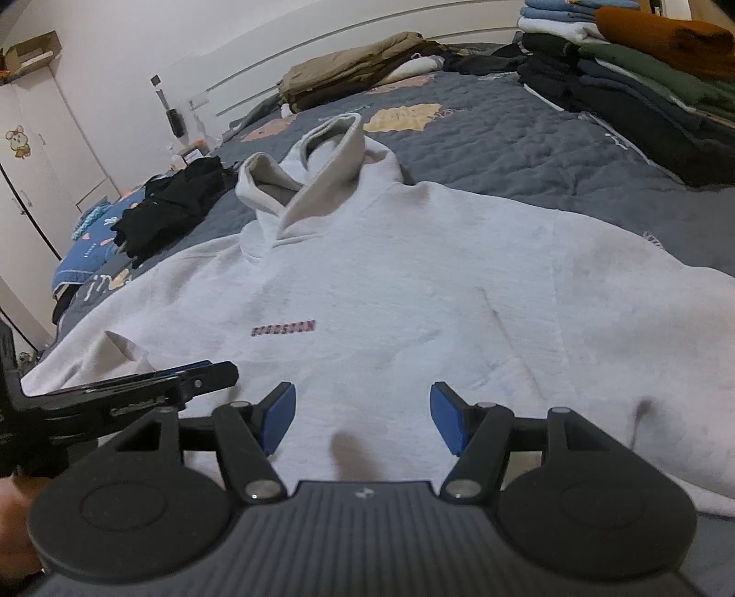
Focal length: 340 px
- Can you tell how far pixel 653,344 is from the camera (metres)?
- 0.162 metres
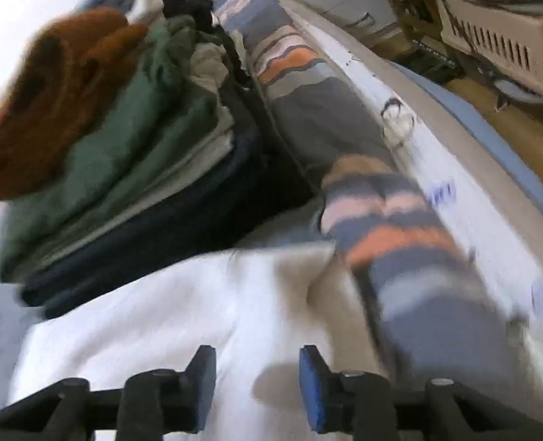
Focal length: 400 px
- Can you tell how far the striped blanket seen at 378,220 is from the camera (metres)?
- 0.259 metres
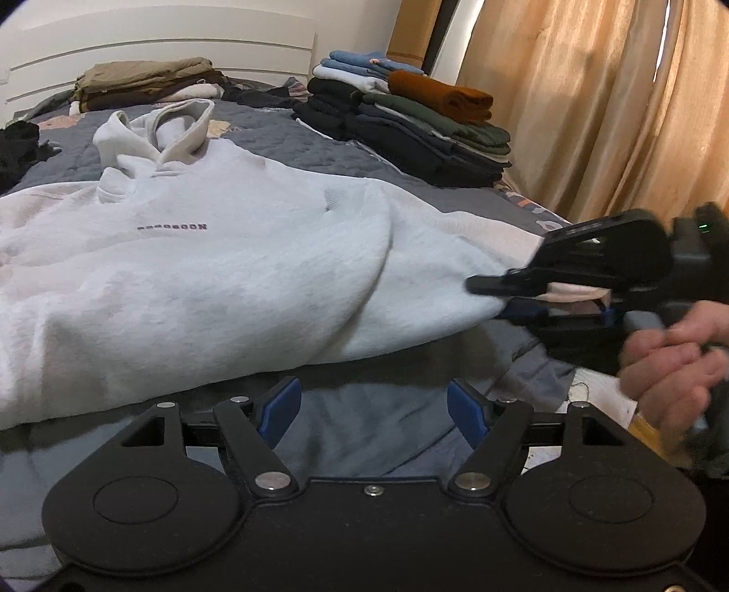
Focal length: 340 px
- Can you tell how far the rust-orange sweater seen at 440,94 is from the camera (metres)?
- 0.605 metres
